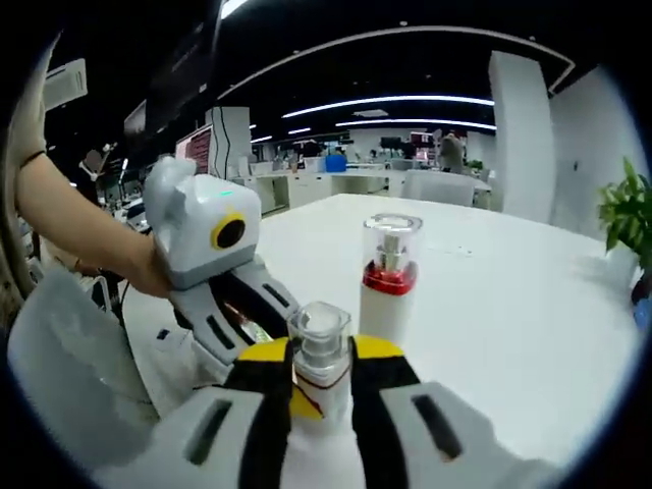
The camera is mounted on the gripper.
**Question:** Say the depth of the spot at pixel 490,267. Give it in centimetres. No need to be exact. Reply in plain English.
**Answer:** Looks like 36 centimeters.

**Question:** Work out how far the spot at pixel 286,191 is from the camera's viewpoint. Give it in centimetres. No need to be exact. Reply in plain English.
**Answer:** It's about 392 centimeters away.

**Question:** The spot at pixel 207,354 is how far from the camera? Give it in centimetres. No need to be exact. Reply in plain English.
**Answer:** 11 centimeters, roughly.

**Question:** Depth to the spot at pixel 219,351, please. Give it in centimetres. No need to be exact. Reply in plain English.
**Answer:** Depth: 11 centimeters.

**Question:** Compared with the spot at pixel 245,313, is the spot at pixel 410,321 closer to the camera? True or false?
**Answer:** false

